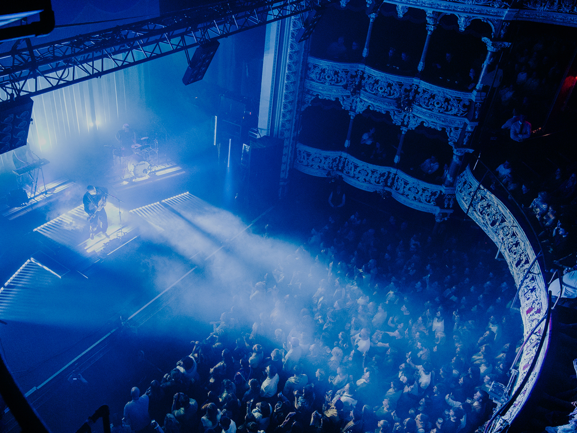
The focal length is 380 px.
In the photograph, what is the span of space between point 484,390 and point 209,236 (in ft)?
28.4

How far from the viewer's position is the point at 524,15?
30.4ft

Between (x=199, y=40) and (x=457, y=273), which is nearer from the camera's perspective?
(x=199, y=40)

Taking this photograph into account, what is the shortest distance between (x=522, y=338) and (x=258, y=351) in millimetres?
5248

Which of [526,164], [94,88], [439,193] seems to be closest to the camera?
[526,164]

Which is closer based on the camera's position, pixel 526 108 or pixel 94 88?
pixel 526 108

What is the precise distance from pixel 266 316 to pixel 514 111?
28.1 ft

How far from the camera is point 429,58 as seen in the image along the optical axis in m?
11.9

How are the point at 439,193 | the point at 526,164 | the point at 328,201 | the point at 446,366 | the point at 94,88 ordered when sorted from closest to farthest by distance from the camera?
1. the point at 446,366
2. the point at 526,164
3. the point at 439,193
4. the point at 328,201
5. the point at 94,88

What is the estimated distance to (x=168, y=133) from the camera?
18.6 m

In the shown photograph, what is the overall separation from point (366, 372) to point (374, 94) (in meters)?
8.32

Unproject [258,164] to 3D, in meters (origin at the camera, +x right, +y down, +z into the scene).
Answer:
(-1.09, -1.83, 13.56)

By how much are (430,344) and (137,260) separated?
8157 mm

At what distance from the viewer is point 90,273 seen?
34.0ft

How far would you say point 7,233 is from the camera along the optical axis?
1174cm

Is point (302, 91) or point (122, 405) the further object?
point (302, 91)

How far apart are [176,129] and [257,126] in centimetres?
655

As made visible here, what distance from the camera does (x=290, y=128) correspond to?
13.7m

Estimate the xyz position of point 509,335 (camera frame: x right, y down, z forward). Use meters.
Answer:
(4.44, 2.40, 8.26)

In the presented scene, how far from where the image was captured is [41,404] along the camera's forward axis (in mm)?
7331

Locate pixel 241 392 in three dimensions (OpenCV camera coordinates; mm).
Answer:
(-915, 3376, 7340)

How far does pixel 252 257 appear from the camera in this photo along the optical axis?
12100mm

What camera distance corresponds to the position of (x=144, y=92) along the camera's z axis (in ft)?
61.7
